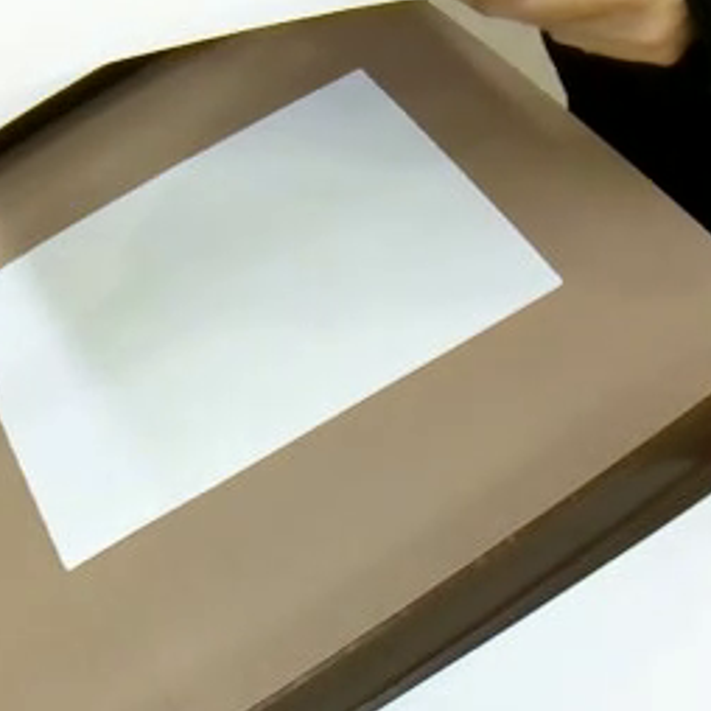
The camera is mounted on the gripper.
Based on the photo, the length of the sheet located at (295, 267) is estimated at 29.7 centimeters.
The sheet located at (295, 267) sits 54.5 centimeters from the camera.
